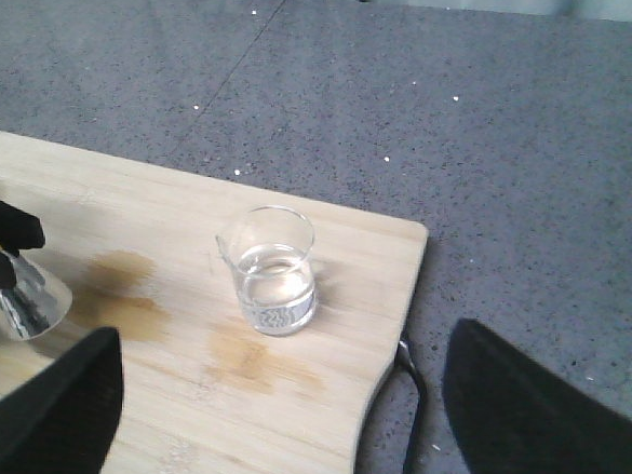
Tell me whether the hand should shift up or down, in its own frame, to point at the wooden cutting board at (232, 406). down
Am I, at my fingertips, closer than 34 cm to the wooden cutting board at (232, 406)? yes
